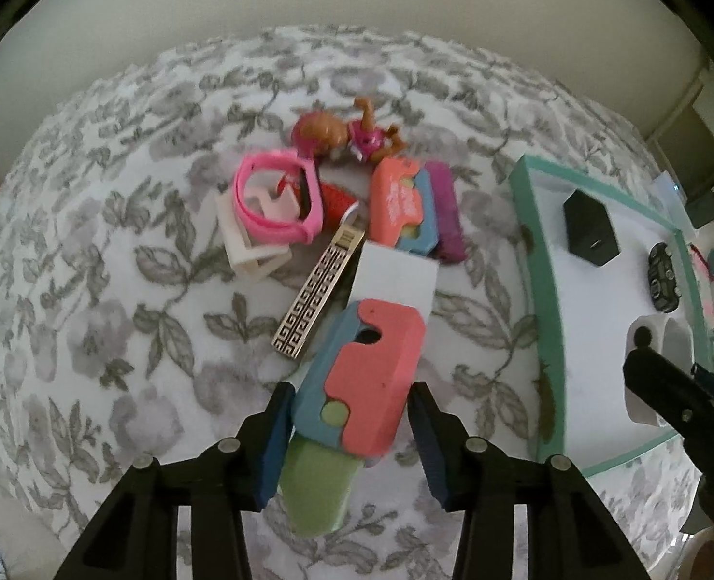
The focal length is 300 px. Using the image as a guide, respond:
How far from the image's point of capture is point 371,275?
150mm

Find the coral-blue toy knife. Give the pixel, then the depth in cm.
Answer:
(358, 382), 10.4 cm

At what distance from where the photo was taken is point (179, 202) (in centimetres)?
19.4

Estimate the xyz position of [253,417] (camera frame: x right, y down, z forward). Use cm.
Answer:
(-3.4, 4.2, 8.8)

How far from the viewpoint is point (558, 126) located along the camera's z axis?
248 mm

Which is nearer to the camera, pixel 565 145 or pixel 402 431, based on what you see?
pixel 402 431

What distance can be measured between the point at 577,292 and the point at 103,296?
0.364 meters

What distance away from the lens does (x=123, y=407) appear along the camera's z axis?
141 millimetres

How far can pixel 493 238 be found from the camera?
19.7 centimetres

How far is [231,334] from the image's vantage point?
6.46 inches

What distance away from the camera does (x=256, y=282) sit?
0.176 metres

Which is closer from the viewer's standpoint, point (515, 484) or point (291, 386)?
point (515, 484)

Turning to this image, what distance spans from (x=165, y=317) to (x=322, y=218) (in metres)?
0.119

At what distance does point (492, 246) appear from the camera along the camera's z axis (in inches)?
7.66

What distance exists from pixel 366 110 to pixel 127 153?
24.7 centimetres

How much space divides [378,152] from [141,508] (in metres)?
0.218

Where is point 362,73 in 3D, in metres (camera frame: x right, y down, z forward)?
(0.007, -0.219, 0.241)

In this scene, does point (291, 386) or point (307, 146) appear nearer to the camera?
point (291, 386)
